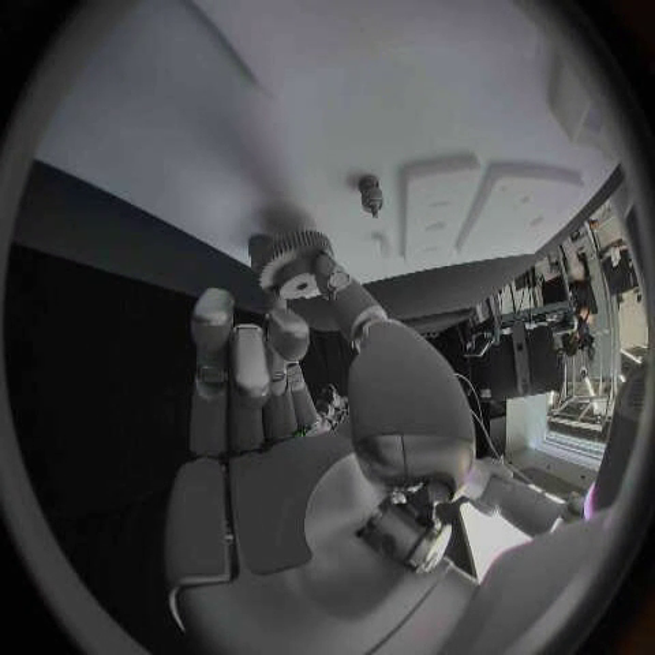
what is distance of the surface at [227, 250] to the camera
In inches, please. I'd say 6 inches.
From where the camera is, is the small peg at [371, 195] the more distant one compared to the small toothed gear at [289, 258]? no
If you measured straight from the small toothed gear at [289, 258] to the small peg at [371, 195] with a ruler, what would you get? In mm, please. That's roughly 62 millimeters.
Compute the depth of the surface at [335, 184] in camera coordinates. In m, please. 0.10 meters from the camera.
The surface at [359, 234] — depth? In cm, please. Somewhere near 16 centimeters.
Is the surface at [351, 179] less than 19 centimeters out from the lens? yes
